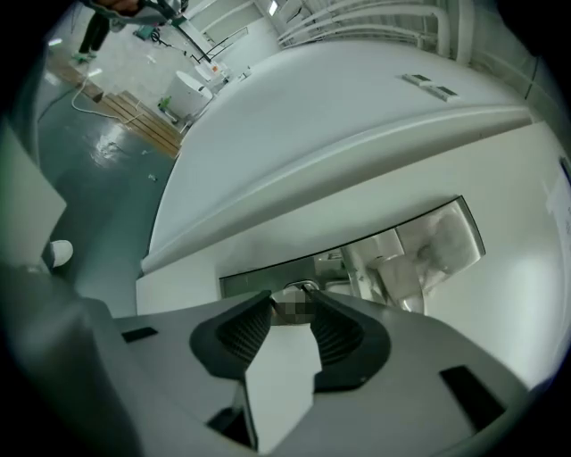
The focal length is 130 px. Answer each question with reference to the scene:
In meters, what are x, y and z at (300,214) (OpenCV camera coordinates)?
(0.017, -0.014, 0.159)

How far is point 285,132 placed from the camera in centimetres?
31.2

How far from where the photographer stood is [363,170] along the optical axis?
17.3 centimetres

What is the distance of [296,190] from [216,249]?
159 mm

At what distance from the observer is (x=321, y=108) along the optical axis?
29.5 centimetres

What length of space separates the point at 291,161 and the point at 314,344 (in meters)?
0.299

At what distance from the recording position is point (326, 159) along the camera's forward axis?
20.5 centimetres

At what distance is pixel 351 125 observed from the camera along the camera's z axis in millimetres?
228

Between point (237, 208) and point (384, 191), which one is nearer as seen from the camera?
point (384, 191)

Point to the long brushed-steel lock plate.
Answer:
(253,280)

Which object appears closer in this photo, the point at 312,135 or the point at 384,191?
the point at 384,191

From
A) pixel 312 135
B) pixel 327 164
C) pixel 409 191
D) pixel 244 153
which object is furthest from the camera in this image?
pixel 244 153

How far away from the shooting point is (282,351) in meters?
0.132

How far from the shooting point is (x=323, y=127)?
26.1 cm

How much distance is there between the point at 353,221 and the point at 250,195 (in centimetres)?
19.1

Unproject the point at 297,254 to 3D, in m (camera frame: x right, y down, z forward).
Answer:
(0.013, 0.031, 0.146)

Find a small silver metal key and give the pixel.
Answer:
(302, 287)

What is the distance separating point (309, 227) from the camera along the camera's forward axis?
0.493ft

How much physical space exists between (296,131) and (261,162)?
116 mm
